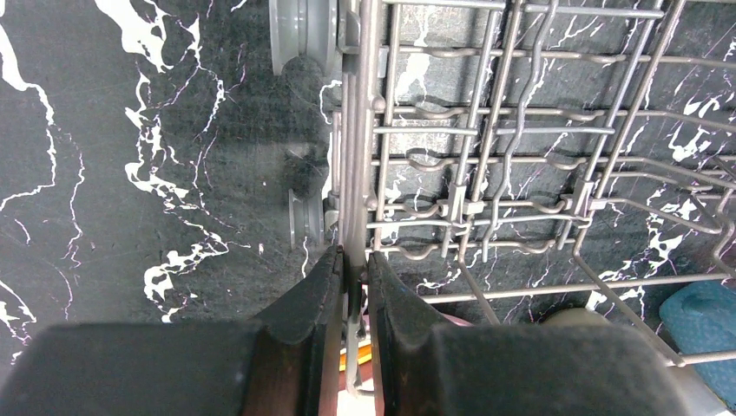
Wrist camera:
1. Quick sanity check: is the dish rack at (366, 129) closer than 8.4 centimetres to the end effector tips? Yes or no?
yes
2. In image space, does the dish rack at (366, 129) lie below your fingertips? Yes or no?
no
